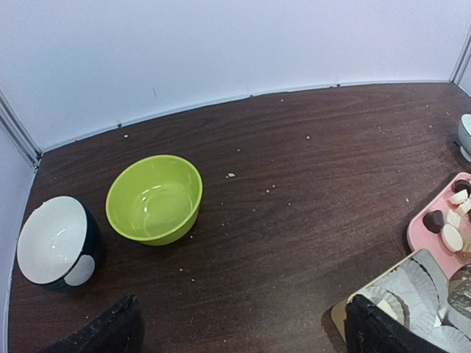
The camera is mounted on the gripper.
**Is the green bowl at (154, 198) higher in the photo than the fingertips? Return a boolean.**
true

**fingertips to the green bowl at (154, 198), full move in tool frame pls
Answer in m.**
0.113 m left; 0.054 m down; 0.203 m forward

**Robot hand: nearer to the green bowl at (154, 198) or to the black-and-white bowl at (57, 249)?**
the green bowl

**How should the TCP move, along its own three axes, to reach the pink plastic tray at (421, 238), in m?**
0.226 m right; 0.082 m down; 0.142 m forward

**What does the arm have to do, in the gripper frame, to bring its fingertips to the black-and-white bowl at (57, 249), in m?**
0.235 m left; 0.091 m down; 0.125 m forward

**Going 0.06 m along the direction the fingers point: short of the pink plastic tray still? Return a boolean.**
true

